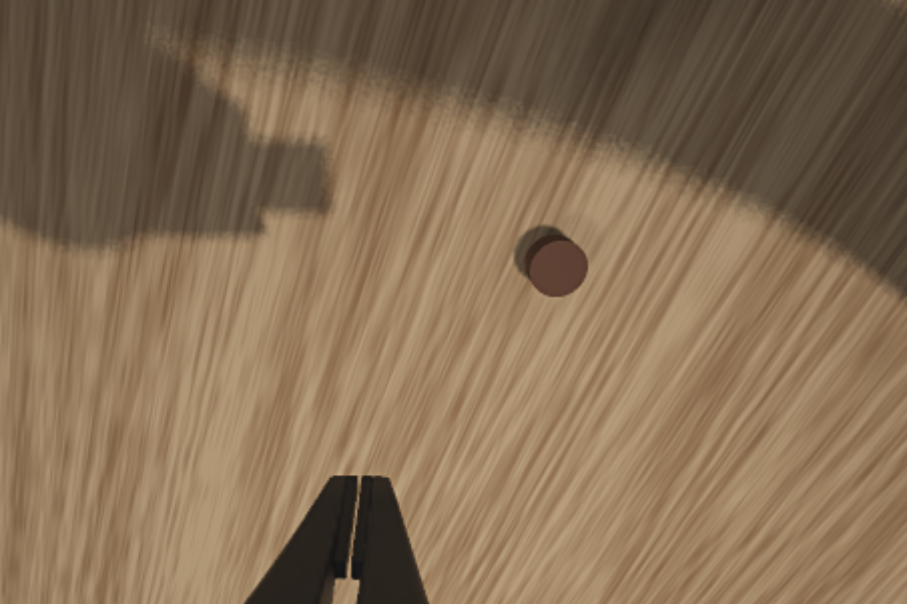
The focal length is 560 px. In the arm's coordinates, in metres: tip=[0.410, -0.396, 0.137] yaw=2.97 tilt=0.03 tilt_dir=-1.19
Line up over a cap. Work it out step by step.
Cap: at (556, 265)
Going straight down, the gripper lands at: (387, 308)
Gap right in the picture ≈ 0.062 m
Gap up in the picture ≈ 0.021 m
Picture right, in the arm's axes = (cos(yaw), sin(yaw)) = (cos(2.97), sin(2.97)) = (-0.985, 0.171)
Picture up, in the arm's axes = (-sin(yaw), cos(yaw)) = (-0.171, -0.985)
Move = gap right × picture right + gap up × picture up = 0.062 × (-0.985, 0.171) + 0.021 × (-0.171, -0.985) = (-0.065, -0.010) m
Goal = tip + move = (0.410, -0.396) + (-0.065, -0.010) = (0.345, -0.406) m
Distance to move = √((-0.065)² + (-0.010)²) = 0.066 m
Lined up to begin with (within 0.02 m)? 0.066 ≥ 0.02, so no
